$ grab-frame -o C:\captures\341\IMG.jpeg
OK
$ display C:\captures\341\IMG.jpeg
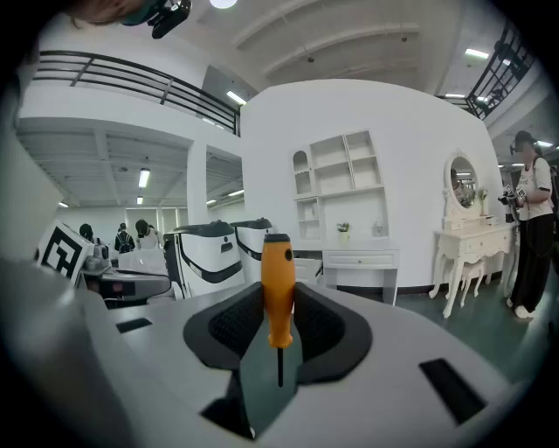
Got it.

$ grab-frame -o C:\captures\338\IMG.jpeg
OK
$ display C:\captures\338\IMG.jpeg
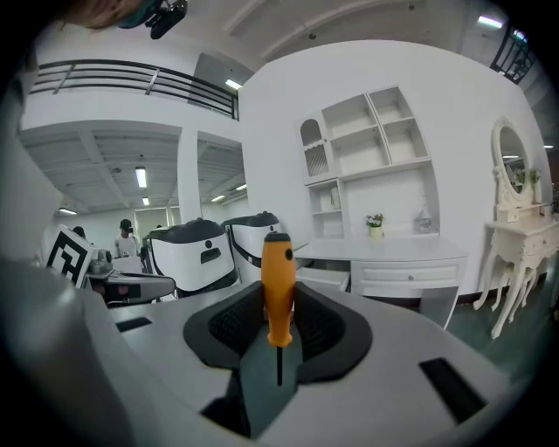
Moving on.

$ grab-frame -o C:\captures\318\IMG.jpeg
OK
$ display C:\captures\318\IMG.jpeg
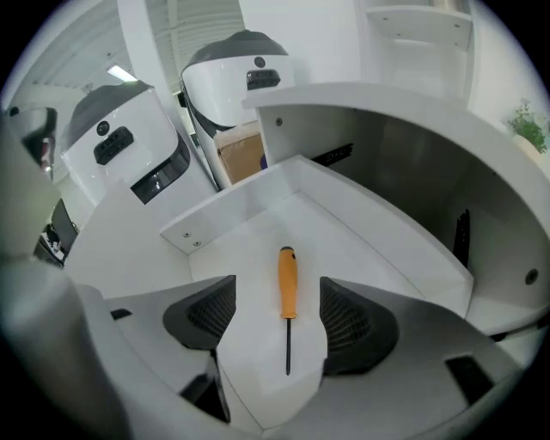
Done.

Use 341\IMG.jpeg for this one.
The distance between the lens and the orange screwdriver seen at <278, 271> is 96 mm.
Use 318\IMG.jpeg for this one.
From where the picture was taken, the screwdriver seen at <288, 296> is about 155 mm away.
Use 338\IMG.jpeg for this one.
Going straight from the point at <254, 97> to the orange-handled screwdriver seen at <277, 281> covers 2676 mm.
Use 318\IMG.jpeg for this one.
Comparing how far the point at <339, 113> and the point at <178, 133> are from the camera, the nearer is the point at <339, 113>.
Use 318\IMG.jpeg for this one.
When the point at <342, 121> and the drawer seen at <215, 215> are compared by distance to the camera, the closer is the drawer seen at <215, 215>.
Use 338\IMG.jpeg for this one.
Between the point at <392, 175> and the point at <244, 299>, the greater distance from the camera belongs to the point at <392, 175>.
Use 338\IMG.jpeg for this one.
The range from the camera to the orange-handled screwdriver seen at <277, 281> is 91 mm.
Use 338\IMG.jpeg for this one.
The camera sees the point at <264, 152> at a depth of 1705 mm.
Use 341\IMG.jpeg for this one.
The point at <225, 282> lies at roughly 1042 mm from the camera.
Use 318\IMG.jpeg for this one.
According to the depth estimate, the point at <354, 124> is 294 mm from the camera.
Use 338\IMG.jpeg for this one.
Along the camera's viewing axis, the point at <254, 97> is 1714 mm out.
